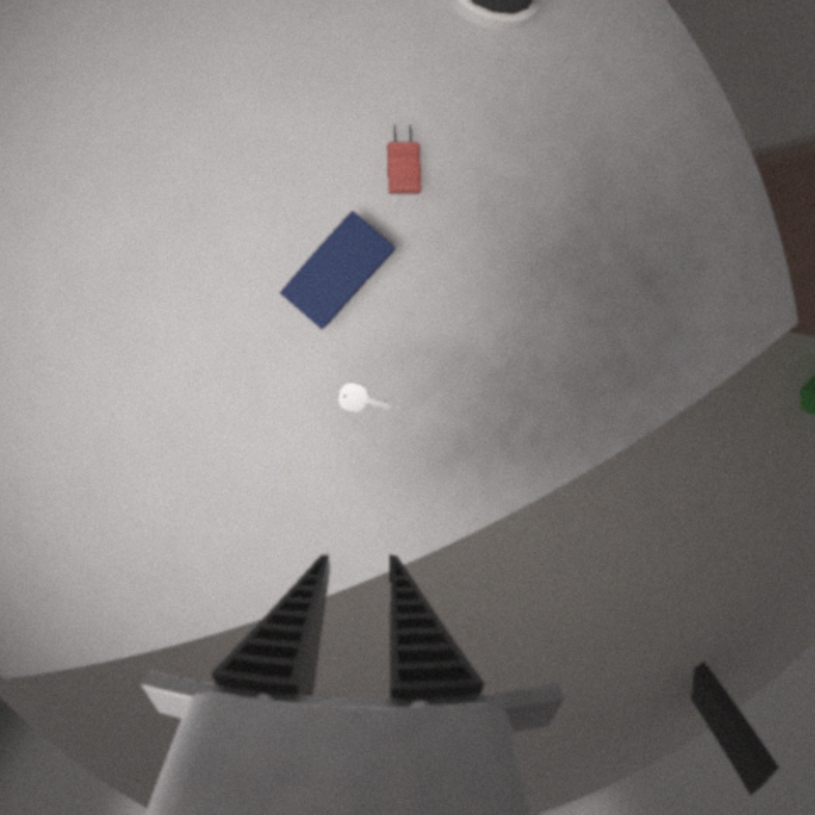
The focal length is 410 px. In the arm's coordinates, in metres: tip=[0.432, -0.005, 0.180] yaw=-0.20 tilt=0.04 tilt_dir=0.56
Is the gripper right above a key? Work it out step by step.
Key: at (359, 398)
Spot straight below the gripper: (367, 400)
Offset right in the picture ~ -0.008 m
Offset up in the picture ~ 0.003 m
Picture right, in the arm's axes = (cos(yaw), sin(yaw)) = (cos(-0.20), sin(-0.20)) = (0.980, -0.199)
Picture up, in the arm's axes = (-sin(yaw), cos(yaw)) = (0.199, 0.980)
Move = offset right * picture right + offset up * picture up = -0.008 * (0.980, -0.199) + 0.003 * (0.199, 0.980) = (-0.007, 0.005) m
Goal = tip + move = (0.432, -0.005) + (-0.007, 0.005) = (0.425, 0.000) m
Distance to move = sqrt((-0.007)**2 + 0.005**2) = 0.009 m
Lined up (within 0.02 m)? 0.009 < 0.02, so yes
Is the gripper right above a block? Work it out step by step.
Block: at (337, 270)
Spot straight below the gripper: (367, 400)
Offset right in the picture ~ -0.021 m
Offset up in the picture ~ 0.109 m
Picture right, in the arm's axes = (cos(yaw), sin(yaw)) = (cos(-0.20), sin(-0.20)) = (0.980, -0.199)
Picture up, in the arm's axes = (-sin(yaw), cos(yaw)) = (0.199, 0.980)
Move = offset right * picture right + offset up * picture up = -0.021 * (0.980, -0.199) + 0.109 * (0.199, 0.980) = (0.001, 0.111) m
Goal = tip + move = (0.432, -0.005) + (0.001, 0.111) = (0.433, 0.106) m
Distance to move = sqrt(0.001**2 + 0.111**2) = 0.111 m
Lined up (within 0.02 m)? 0.111 >= 0.02, so no
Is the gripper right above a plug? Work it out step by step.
Plug: at (403, 167)
Spot straight below the gripper: (367, 400)
Offset right in the picture ~ 0.030 m
Offset up in the picture ~ 0.196 m
Picture right, in the arm's axes = (cos(yaw), sin(yaw)) = (cos(-0.20), sin(-0.20)) = (0.980, -0.199)
Picture up, in the arm's axes = (-sin(yaw), cos(yaw)) = (0.199, 0.980)
Move = offset right * picture right + offset up * picture up = 0.030 * (0.980, -0.199) + 0.196 * (0.199, 0.980) = (0.068, 0.186) m
Goal = tip + move = (0.432, -0.005) + (0.068, 0.186) = (0.500, 0.181) m
Distance to move = sqrt(0.068**2 + 0.186**2) = 0.198 m
Lined up (within 0.02 m)? 0.198 >= 0.02, so no
